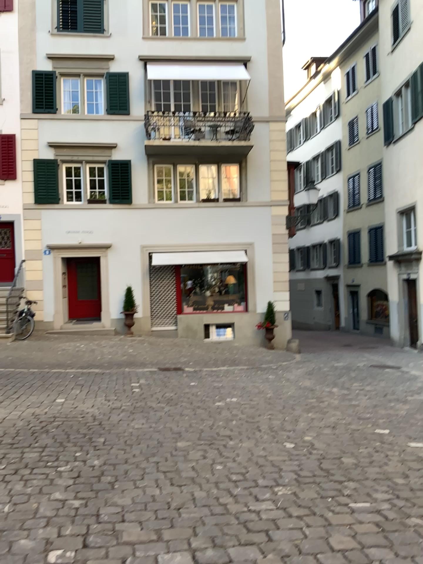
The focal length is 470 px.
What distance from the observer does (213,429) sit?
171 inches

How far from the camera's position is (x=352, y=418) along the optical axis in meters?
4.65

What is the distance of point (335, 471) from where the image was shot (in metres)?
3.36

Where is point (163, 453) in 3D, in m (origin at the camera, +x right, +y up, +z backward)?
(-0.37, -1.40, -3.69)

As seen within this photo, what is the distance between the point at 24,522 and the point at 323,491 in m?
1.81

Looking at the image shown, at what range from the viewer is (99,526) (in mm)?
2559

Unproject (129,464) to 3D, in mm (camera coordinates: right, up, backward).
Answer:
(-595, -1395, -3463)

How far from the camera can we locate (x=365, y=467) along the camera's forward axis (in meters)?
3.45

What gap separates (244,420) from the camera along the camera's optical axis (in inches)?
182

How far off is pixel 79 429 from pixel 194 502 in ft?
5.97

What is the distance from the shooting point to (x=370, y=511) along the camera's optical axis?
2764 millimetres

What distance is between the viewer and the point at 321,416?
4.74 m

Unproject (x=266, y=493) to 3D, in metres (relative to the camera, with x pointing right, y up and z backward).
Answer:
(0.36, -1.38, -2.98)

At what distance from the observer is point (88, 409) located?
4.99m
